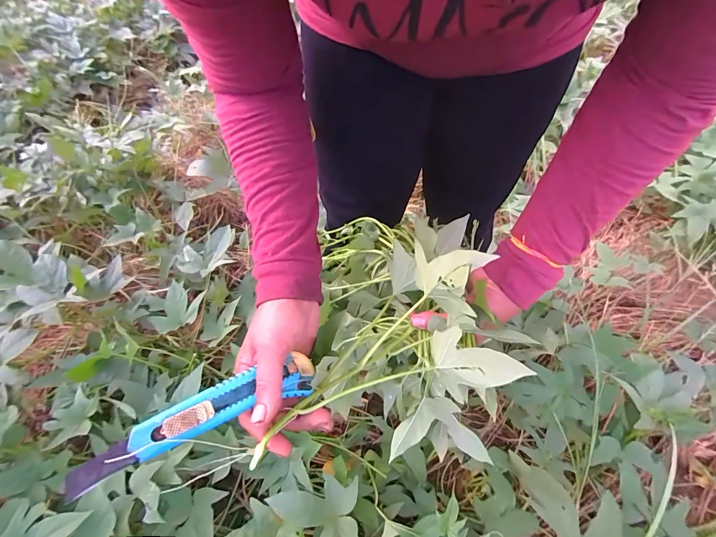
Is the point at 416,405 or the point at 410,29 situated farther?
the point at 416,405

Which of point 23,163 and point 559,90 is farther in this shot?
point 23,163

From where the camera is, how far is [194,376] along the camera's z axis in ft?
1.792

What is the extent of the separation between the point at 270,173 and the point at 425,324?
0.774ft

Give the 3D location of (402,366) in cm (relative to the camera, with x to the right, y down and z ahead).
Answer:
(6.1, 13.2, 46.0)

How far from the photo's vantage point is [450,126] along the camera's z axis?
509mm

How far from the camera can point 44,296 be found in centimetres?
60.8

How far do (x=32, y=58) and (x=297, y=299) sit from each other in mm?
1842

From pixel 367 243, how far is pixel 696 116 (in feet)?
1.178

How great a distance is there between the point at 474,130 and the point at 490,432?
24.82 inches

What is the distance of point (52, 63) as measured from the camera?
1414mm

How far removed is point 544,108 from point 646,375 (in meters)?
0.492

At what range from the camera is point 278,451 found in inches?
10.99

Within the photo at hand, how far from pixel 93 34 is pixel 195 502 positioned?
77.78 inches

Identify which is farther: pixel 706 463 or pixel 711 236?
pixel 711 236

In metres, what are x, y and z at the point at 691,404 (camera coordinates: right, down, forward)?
(0.562, 0.229, 0.573)

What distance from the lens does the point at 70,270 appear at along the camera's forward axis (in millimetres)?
626

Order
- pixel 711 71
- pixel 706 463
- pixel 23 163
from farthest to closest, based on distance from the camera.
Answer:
pixel 23 163, pixel 706 463, pixel 711 71

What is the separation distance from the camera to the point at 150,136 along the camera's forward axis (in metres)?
0.919

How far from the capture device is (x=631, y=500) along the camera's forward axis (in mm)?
524

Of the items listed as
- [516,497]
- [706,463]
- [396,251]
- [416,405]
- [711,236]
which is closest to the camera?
[396,251]

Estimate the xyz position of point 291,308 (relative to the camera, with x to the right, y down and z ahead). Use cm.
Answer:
(-6.1, 3.7, 31.2)

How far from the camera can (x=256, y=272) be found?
13.24 inches
